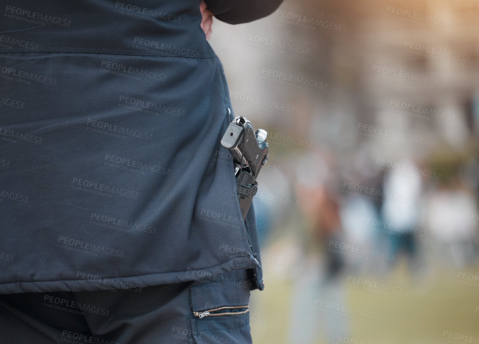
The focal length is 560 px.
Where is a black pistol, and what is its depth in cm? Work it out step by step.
Location: (246, 157)
Edge pixels: (244, 117), (246, 217)
Span in the image = sqrt((246 - 244)^2 + (217 - 117)^2) = 100 px
Physical span ≈ 15.5 cm
Depth = focal length * physical span / span in the image = 560 * 15.5 / 100 = 86.8 cm
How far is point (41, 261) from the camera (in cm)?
73.6
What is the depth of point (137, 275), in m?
0.74
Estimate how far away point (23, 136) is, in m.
0.74
